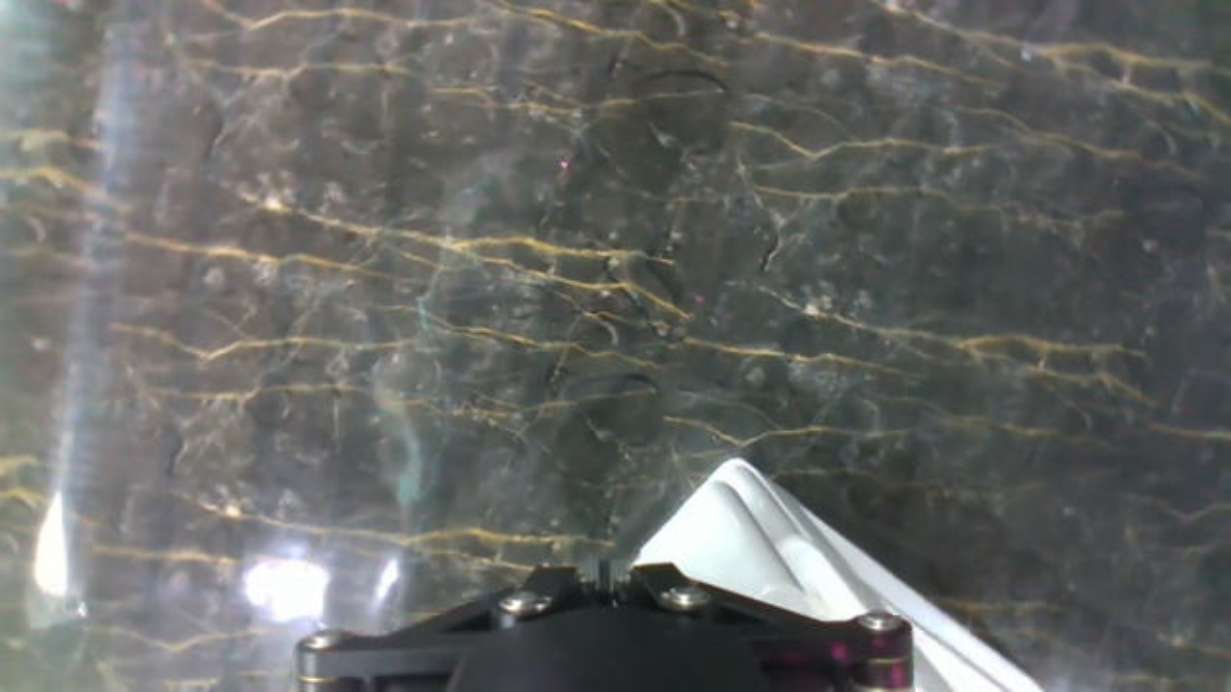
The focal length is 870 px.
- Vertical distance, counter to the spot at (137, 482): 0.0 inches.
